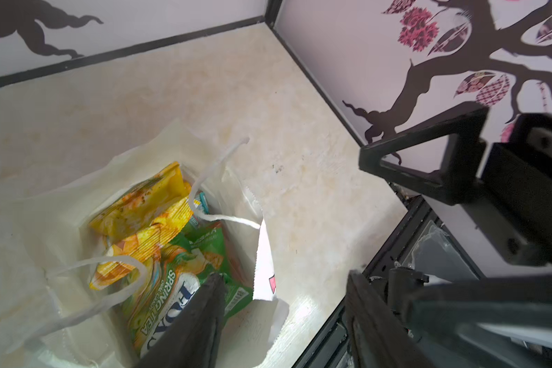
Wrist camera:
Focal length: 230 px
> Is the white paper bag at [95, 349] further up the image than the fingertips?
Nope.
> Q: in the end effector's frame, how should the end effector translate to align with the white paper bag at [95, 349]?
14.5cm to the left, 12.1cm down.
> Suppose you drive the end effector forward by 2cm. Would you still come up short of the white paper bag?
Yep.
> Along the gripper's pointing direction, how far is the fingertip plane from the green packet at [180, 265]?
13.0cm.
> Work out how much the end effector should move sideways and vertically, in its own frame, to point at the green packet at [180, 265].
11.8cm to the left, 14.6cm down.
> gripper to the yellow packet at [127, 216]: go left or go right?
Left.
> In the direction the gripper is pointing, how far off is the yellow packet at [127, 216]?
17.3cm.
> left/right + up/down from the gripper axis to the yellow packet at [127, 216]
19.6cm to the left, 11.3cm down.
